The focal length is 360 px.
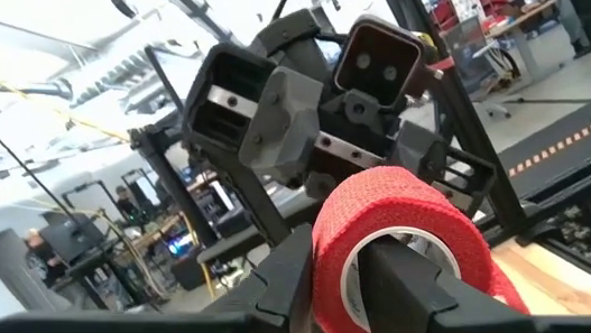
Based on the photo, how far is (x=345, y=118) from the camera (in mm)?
223

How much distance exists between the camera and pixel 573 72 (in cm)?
380.2

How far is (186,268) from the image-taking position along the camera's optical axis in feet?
13.27

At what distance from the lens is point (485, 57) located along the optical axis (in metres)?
4.01

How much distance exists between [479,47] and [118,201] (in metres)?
4.73

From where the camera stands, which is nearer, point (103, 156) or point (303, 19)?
point (303, 19)

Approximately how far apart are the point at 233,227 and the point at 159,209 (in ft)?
13.24

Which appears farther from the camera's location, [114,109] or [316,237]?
[114,109]

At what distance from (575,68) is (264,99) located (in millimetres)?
4845

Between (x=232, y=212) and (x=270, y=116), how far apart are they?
91.1cm

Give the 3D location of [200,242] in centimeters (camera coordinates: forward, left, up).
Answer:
(113.6, 29.7, -23.9)

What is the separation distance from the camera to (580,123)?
2699 millimetres

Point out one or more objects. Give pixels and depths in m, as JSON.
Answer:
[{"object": "roll", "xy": [399, 232], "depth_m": 0.084}]

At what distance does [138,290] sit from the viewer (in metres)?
4.07

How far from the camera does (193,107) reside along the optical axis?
8.42 inches

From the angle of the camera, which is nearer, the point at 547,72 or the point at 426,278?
the point at 426,278

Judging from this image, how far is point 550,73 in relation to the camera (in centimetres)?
411.8

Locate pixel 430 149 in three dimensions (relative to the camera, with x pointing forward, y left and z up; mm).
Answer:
(199, -74, 9)
